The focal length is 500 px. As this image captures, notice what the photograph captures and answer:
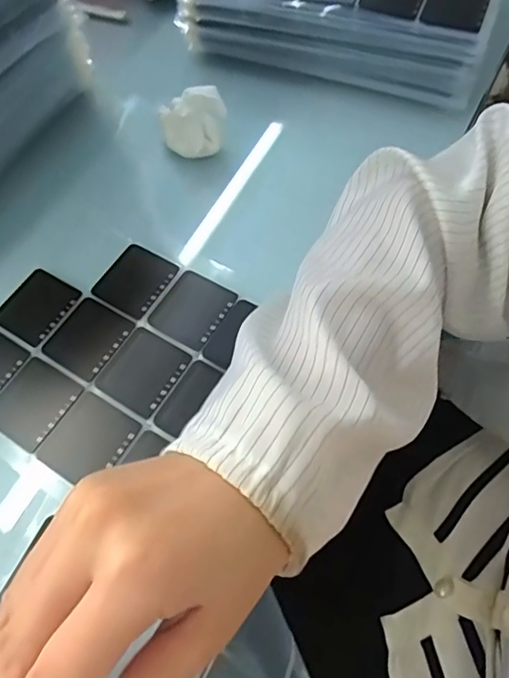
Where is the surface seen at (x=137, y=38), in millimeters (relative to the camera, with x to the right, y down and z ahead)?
(-138, -355, 586)

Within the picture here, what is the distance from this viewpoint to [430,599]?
1.136 ft

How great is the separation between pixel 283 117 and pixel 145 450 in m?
0.388

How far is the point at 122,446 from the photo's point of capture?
330mm

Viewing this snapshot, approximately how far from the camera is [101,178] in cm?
61.4

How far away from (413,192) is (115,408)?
0.772 feet

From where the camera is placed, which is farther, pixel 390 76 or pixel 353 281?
pixel 390 76

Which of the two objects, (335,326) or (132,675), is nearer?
(132,675)

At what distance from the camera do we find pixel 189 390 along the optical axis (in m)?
0.346

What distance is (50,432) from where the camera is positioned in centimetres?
33.9

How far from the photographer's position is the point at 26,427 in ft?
1.122

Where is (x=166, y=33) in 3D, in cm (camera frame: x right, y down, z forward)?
(-10.3, -35.5, 57.8)

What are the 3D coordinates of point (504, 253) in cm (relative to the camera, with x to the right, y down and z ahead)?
(13.3, -4.5, 26.3)

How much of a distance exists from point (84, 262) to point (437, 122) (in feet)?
1.494

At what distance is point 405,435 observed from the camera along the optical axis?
252mm

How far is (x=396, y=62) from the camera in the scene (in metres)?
0.426

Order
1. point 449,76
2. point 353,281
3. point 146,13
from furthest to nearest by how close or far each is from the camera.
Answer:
point 146,13 → point 449,76 → point 353,281

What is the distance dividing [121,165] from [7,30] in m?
0.226

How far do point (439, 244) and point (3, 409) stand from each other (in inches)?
11.99

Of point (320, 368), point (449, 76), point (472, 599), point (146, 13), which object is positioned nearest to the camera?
point (320, 368)

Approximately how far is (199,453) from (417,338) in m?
0.124

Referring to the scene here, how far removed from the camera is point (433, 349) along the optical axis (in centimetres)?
25.1

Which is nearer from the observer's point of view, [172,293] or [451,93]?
[172,293]
